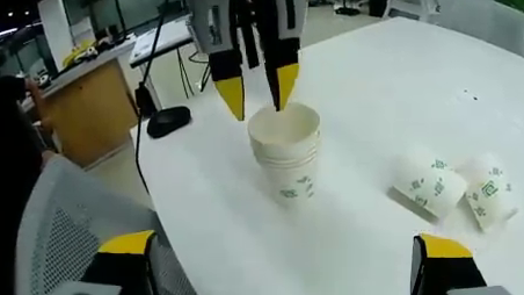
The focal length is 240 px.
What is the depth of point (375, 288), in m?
0.185
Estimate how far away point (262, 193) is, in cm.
30.8
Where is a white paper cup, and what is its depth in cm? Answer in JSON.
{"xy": [281, 135], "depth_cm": 25.3}
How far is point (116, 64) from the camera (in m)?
1.427
